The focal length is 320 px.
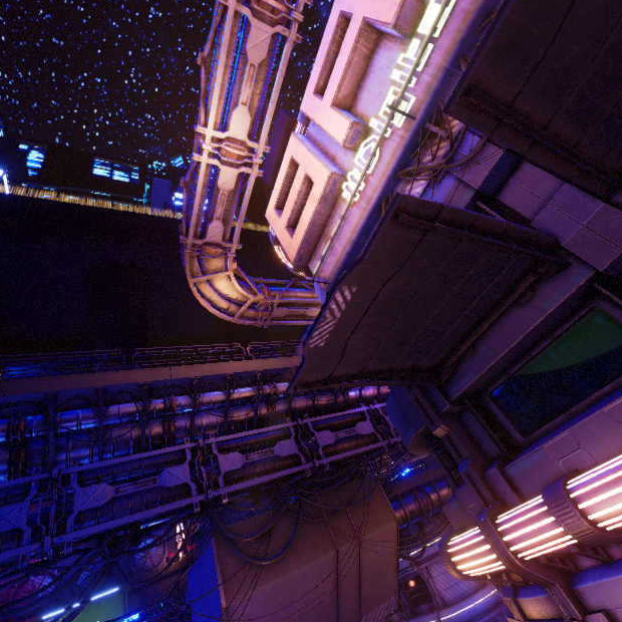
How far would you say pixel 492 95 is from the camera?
3.31m

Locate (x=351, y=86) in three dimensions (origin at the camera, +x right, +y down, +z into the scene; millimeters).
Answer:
(1170, -6416, 9117)

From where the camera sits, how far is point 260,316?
21.6m

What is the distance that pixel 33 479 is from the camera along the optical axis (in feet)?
36.9

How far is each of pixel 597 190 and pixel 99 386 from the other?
15576 millimetres

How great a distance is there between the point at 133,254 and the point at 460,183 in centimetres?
6661

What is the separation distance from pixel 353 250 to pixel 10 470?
46.5 ft

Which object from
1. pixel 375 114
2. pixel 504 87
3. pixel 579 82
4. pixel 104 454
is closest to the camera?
pixel 504 87

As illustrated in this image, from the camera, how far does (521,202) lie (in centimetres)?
692

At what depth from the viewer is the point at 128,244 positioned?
6130 centimetres

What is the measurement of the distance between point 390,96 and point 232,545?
1619cm

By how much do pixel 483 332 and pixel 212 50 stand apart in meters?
13.9

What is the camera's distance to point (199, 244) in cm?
1637

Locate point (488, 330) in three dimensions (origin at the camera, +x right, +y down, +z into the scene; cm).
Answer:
(396, 44, 713)

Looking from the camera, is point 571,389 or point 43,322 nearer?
point 571,389

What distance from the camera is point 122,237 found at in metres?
61.1

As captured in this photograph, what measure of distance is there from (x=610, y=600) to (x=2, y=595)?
173 ft

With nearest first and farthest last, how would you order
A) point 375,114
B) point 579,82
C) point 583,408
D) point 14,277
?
point 579,82 < point 583,408 < point 375,114 < point 14,277

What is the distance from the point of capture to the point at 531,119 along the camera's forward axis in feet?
12.4

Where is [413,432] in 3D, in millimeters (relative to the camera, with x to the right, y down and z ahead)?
(2872, 3397, 8948)

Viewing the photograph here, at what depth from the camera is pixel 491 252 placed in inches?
216

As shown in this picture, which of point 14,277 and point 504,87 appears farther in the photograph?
point 14,277

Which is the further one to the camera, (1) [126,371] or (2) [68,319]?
(2) [68,319]
